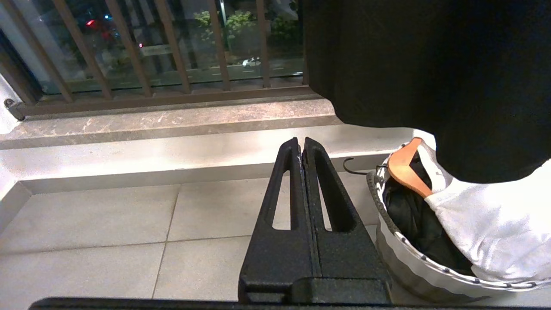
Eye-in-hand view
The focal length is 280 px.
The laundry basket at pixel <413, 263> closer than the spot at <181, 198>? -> Yes.
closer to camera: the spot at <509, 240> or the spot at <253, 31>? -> the spot at <509, 240>
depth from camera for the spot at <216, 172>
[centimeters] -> About 101.3 centimeters from the camera.
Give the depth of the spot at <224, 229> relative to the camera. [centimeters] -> Approximately 90.2 centimeters.
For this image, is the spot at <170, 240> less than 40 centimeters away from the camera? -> No.
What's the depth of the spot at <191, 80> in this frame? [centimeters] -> The camera is 90.3 centimeters from the spot at <191, 80>.
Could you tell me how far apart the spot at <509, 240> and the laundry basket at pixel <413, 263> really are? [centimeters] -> The distance is about 15.8 centimeters.
